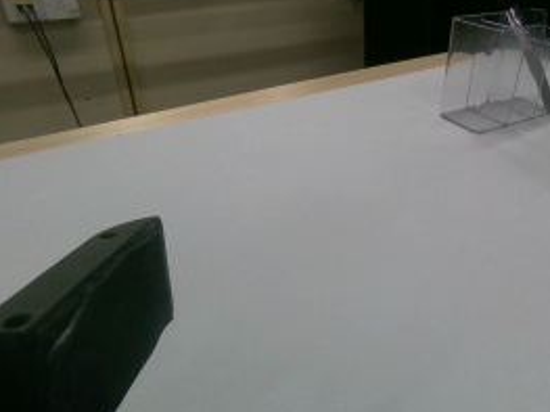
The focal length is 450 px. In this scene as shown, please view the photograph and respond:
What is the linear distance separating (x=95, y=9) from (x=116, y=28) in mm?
74

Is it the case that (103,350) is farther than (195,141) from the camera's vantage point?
No

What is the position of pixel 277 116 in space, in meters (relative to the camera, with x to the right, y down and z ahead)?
(0.004, -0.095, 0.481)

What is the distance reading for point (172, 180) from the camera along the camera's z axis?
37.2cm

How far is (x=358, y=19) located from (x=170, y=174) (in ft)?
5.709

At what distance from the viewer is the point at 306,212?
325 mm

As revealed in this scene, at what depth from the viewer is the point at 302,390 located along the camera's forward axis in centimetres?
20.5

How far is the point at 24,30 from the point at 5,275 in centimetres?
125.4

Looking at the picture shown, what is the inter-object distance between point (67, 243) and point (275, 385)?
17.5cm

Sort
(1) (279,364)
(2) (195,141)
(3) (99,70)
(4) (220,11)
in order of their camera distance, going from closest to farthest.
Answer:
(1) (279,364), (2) (195,141), (3) (99,70), (4) (220,11)

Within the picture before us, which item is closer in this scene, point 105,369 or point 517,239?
point 105,369

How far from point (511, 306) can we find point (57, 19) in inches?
56.65

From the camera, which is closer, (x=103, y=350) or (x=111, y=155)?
(x=103, y=350)

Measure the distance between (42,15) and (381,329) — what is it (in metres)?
1.391

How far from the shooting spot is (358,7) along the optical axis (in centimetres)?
185.3

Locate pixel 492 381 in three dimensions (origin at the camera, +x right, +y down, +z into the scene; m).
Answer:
(0.101, 0.082, 0.199)

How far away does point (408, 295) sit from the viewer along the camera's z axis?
24.9 centimetres

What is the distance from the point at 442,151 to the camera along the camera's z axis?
0.396 meters

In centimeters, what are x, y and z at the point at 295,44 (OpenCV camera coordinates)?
(8.6, -63.4, 178.0)

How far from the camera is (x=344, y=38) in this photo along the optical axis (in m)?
1.885

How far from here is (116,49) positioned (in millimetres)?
1454

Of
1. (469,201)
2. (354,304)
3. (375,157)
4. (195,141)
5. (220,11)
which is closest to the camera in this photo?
(354,304)

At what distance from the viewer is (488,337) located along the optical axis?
0.220 meters
